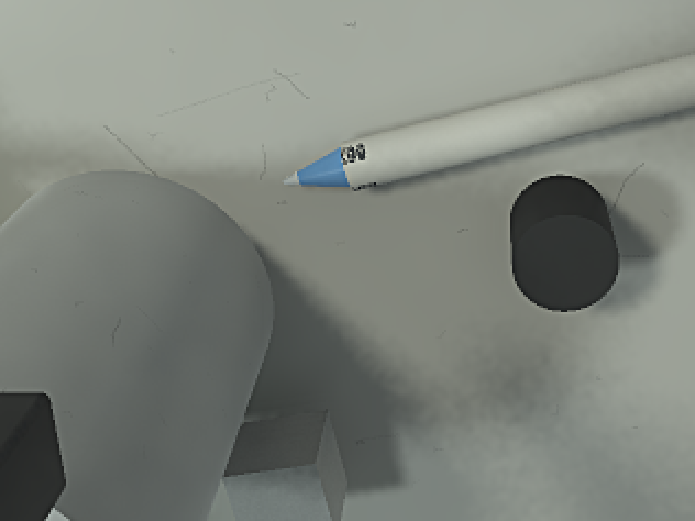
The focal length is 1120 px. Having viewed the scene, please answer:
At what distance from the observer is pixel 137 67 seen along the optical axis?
247 mm

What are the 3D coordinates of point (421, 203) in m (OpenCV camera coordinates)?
(0.017, -0.013, 0.253)

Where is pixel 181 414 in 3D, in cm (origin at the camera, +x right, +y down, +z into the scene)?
(-2.9, 2.7, 20.1)

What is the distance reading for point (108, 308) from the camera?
206mm

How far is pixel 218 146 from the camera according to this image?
0.828ft

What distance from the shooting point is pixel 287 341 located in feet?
0.89

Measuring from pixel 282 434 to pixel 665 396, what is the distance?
0.306ft

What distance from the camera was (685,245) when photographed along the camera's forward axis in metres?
0.25

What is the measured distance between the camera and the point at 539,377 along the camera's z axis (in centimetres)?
26.9

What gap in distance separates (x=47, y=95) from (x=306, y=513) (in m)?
0.11

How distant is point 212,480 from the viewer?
0.21 metres

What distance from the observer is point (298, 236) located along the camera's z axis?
0.26 metres

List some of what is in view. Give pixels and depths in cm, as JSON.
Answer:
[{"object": "pen", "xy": [621, 97], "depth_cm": 22.6}, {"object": "cap", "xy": [561, 245], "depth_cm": 22.9}, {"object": "mug", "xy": [80, 328], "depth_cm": 19.8}]
